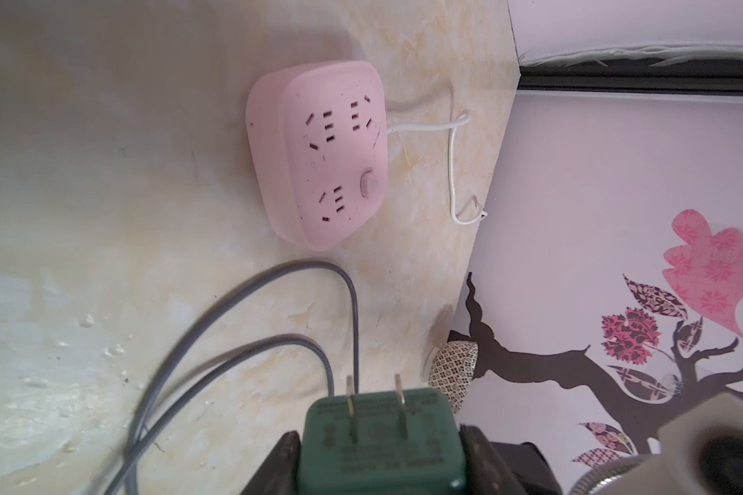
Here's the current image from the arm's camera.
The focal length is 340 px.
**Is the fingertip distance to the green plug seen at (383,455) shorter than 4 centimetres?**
yes

